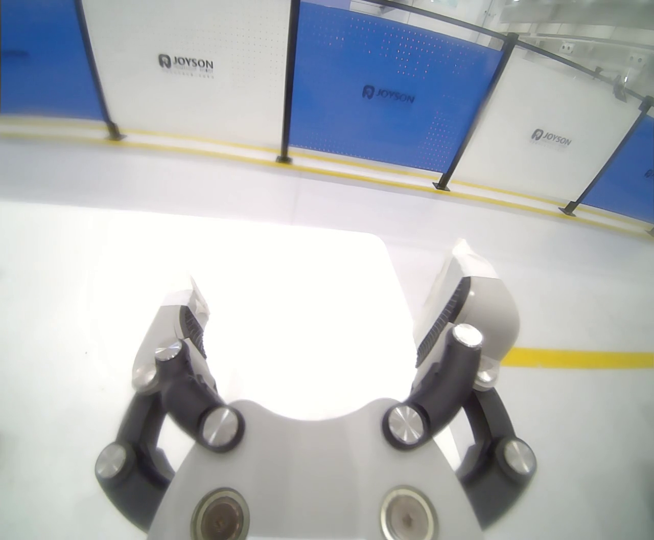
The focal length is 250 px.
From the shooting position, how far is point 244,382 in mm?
255

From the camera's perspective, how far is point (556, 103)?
5.705ft

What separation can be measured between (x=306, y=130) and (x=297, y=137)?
0.101 metres

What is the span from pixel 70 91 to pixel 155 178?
1112mm

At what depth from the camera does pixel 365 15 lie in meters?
1.458

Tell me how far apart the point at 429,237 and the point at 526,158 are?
1.348m

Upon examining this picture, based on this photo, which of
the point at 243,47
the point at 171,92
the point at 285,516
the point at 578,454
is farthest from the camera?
the point at 171,92

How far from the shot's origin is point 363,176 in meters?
2.129

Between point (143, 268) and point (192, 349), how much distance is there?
326 mm

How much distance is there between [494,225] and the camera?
76.06 inches

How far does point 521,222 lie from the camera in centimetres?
204.6

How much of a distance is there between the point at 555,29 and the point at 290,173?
2.101 meters

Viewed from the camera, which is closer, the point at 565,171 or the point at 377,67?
the point at 377,67

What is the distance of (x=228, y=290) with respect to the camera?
33.5 centimetres

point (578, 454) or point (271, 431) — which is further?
point (578, 454)

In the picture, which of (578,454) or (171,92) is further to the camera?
(171,92)

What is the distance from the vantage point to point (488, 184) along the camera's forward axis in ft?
7.442

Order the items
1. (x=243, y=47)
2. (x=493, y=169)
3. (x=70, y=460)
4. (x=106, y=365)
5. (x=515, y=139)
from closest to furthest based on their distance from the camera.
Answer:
(x=70, y=460) < (x=106, y=365) < (x=243, y=47) < (x=515, y=139) < (x=493, y=169)

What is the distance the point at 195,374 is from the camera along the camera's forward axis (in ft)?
0.268

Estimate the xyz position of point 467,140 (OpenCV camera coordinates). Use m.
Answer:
(1.183, -0.998, 1.974)

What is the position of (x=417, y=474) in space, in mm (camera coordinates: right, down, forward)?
(20, 46, 51)

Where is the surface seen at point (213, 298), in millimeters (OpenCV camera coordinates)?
(-147, 49, 322)

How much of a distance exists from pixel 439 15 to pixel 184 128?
200.8 cm
